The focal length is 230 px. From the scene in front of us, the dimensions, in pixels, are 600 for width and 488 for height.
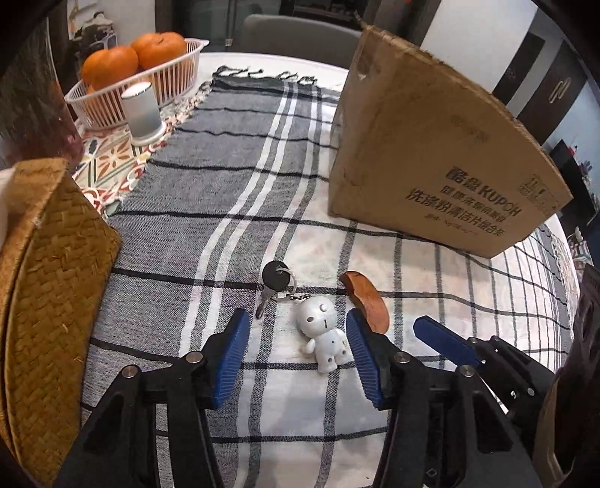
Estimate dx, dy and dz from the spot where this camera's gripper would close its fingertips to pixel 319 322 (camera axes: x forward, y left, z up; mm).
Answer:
(6, -14, -6)

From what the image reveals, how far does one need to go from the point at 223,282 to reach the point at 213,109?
0.24m

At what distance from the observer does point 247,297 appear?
161mm

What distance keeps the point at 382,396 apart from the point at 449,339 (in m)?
0.10

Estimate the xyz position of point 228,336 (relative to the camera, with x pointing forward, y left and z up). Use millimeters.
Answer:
(97, 31, -36)

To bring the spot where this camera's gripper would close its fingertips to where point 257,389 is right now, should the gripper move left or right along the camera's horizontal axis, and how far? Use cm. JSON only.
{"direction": "left", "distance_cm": 2.6}

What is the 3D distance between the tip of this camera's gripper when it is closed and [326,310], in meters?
0.02

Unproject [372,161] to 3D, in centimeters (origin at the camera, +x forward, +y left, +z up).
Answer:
(13.9, -5.0, 6.3)

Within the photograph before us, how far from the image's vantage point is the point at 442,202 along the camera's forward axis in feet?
0.52

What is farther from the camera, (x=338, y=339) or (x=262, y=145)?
(x=262, y=145)

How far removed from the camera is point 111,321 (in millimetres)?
130

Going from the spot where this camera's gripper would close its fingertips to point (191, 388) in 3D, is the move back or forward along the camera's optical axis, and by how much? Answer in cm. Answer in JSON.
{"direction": "back", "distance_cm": 6.9}

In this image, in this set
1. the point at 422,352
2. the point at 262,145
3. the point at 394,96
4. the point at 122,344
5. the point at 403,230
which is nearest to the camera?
the point at 394,96

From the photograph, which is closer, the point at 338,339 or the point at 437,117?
the point at 437,117

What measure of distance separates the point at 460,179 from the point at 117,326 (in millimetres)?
279

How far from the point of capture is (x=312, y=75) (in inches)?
14.18

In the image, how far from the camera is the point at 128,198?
0.17m

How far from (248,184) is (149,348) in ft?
0.53

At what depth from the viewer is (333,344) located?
0.14 meters

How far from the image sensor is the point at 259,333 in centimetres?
15.1

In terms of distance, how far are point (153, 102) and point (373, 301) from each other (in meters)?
0.31

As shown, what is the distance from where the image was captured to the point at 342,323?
0.17 metres

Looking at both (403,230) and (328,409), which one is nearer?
(328,409)

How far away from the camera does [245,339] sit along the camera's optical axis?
0.374ft

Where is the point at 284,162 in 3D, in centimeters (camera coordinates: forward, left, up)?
(22.3, 1.4, 9.5)

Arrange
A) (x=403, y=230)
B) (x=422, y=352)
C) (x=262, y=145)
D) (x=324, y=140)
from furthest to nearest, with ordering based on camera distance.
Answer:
(x=324, y=140) > (x=262, y=145) > (x=403, y=230) > (x=422, y=352)

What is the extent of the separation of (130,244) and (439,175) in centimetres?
25.0
